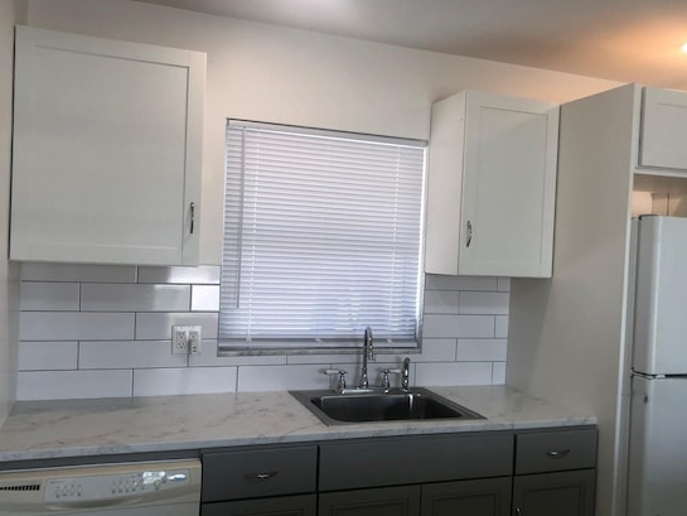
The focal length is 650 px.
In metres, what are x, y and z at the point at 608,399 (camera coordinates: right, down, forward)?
(0.98, 0.52, 2.37)

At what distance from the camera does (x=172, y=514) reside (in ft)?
6.40

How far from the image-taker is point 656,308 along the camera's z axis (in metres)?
2.27

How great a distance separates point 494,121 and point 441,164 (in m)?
0.28

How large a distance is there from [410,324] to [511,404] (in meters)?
0.57

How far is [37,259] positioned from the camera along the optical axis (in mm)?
2056

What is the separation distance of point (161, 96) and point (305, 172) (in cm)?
73

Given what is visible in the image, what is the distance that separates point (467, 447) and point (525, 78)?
170 cm

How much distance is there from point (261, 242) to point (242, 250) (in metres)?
0.08

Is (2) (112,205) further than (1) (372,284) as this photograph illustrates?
No

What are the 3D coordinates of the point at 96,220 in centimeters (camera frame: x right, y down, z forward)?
(-81, -12, 213)

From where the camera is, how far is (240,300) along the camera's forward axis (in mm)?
2660

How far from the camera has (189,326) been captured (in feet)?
8.36

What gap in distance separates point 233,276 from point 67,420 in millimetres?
829

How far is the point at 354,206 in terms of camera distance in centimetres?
281

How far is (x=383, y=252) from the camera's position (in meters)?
2.85

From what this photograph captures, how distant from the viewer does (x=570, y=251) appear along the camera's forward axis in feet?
8.53

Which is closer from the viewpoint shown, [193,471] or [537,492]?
[193,471]

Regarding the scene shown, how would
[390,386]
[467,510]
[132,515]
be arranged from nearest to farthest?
[132,515] → [467,510] → [390,386]

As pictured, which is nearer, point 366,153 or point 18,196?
point 18,196

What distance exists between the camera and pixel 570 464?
2.41m

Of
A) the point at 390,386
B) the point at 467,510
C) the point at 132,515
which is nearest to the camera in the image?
the point at 132,515

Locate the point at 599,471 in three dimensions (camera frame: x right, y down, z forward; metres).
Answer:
(0.98, 0.81, 2.44)
